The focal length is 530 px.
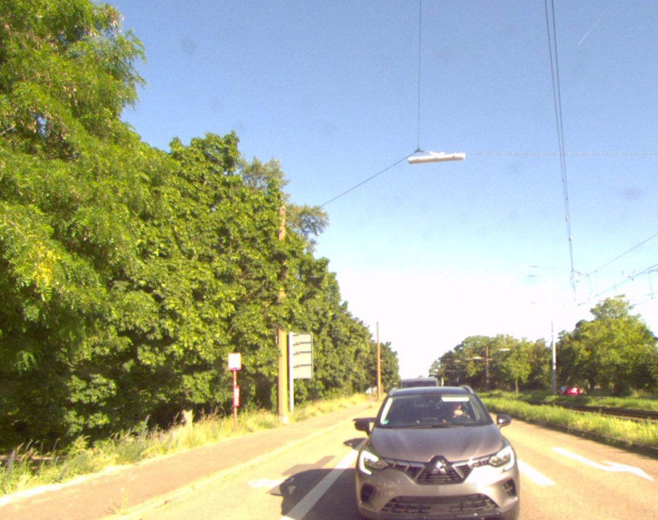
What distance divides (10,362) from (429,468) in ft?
25.6

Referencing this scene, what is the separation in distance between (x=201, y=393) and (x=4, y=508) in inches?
528

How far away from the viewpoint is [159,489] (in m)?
9.24

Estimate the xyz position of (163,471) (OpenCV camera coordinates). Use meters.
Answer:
(-3.54, 4.56, 11.42)

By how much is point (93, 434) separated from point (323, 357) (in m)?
30.0

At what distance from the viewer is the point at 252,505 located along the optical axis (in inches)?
306

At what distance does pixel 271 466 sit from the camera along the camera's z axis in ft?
39.5

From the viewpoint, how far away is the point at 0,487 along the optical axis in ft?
28.3

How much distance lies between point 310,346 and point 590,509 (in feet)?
82.1

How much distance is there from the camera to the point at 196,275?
14200mm

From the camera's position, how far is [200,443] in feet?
51.7

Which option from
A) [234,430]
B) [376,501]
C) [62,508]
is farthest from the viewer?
[234,430]

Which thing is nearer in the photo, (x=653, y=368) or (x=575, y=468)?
(x=575, y=468)

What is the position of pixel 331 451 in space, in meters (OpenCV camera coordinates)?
(0.05, 5.30, 14.27)

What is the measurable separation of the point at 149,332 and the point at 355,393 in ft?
200

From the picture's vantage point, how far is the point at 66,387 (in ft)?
38.3

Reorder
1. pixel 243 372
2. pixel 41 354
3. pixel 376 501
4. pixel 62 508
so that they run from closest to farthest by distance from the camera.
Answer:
pixel 376 501
pixel 62 508
pixel 41 354
pixel 243 372

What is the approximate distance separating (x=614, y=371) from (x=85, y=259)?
68572mm

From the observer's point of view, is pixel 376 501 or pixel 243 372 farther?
pixel 243 372

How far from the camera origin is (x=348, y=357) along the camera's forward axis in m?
46.9

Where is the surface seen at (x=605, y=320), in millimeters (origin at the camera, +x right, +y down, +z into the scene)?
(35204, 7155, 63421)

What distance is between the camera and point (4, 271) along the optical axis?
7.66m

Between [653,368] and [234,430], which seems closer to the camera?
[234,430]
